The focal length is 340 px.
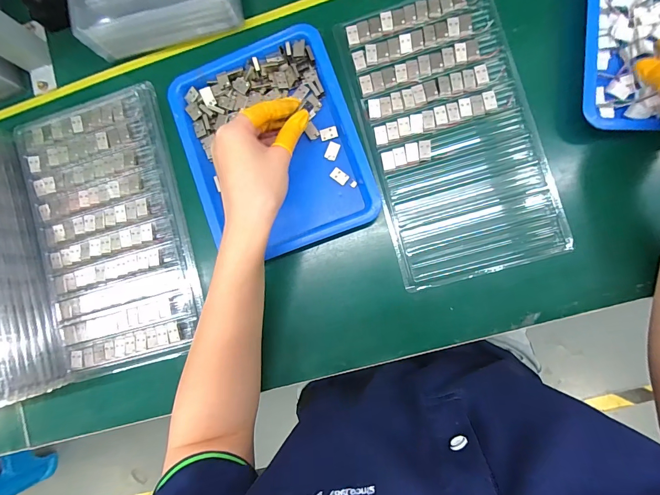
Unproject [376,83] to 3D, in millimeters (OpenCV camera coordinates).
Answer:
(49, -172, 359)

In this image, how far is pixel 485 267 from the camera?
1.129 feet

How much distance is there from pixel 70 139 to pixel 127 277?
0.17m

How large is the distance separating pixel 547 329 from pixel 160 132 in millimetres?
1184

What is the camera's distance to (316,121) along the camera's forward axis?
1.200 ft

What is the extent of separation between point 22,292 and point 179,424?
22.6 cm

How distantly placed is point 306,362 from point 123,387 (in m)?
0.21

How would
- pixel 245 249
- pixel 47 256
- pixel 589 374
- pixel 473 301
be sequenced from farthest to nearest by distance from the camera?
1. pixel 589 374
2. pixel 47 256
3. pixel 473 301
4. pixel 245 249

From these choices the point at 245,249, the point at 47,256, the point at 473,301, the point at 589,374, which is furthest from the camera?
the point at 589,374

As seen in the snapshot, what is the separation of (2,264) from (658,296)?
2.085 feet

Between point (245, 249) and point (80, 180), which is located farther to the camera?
point (80, 180)

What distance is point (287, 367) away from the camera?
1.168 feet

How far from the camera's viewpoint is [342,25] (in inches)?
14.23

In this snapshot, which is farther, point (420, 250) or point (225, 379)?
point (420, 250)

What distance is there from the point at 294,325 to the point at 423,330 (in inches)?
5.20

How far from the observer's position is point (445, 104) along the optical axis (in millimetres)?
349

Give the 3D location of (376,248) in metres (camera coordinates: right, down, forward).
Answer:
(0.049, 0.001, 0.360)

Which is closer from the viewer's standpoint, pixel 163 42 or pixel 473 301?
pixel 473 301

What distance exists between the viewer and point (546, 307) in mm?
336

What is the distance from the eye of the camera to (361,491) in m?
0.20

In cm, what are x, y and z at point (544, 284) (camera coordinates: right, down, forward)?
(21.1, 3.6, 33.9)

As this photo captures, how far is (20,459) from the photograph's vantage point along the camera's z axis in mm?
1103

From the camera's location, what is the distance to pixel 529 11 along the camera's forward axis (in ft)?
1.14
